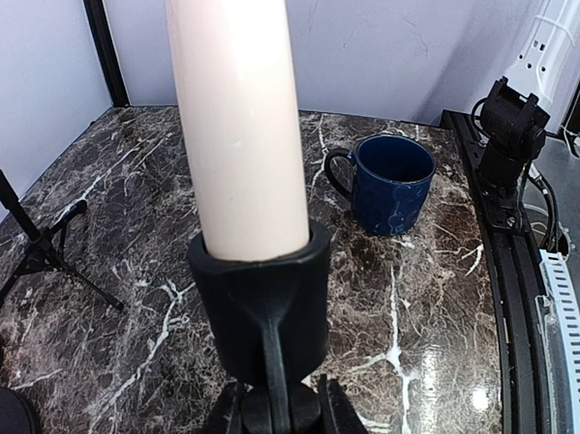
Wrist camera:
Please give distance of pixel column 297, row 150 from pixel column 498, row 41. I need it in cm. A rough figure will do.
62 centimetres

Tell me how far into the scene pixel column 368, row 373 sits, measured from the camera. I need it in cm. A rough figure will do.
26 centimetres

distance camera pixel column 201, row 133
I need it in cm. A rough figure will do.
8 centimetres

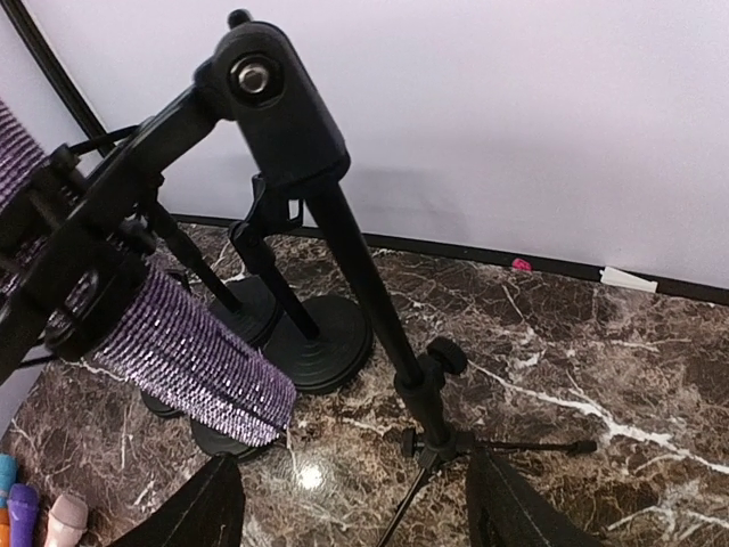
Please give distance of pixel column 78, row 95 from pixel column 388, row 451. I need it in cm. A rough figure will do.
79 centimetres

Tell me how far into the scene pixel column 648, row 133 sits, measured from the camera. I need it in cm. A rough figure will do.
23 centimetres

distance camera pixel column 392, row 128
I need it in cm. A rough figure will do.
36 centimetres

